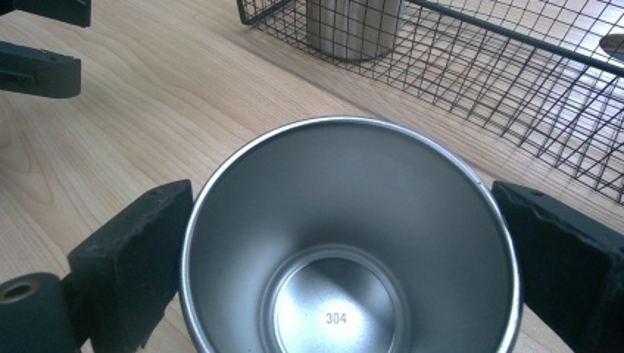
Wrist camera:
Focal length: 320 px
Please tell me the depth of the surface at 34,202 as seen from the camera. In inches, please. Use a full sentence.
The camera sees the surface at 34,202 at a depth of 8.5 in.
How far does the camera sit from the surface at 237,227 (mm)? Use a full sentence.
Along the camera's viewing axis, the surface at 237,227 is 93 mm out.
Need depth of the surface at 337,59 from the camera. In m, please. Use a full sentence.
Seen from the camera, the surface at 337,59 lies at a depth of 0.292 m.
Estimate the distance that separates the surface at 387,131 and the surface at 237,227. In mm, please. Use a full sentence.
In the real scene, the surface at 387,131 and the surface at 237,227 are separated by 51 mm, point to point.
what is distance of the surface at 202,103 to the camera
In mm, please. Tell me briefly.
The depth of the surface at 202,103 is 266 mm.
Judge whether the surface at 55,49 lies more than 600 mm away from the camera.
Nope
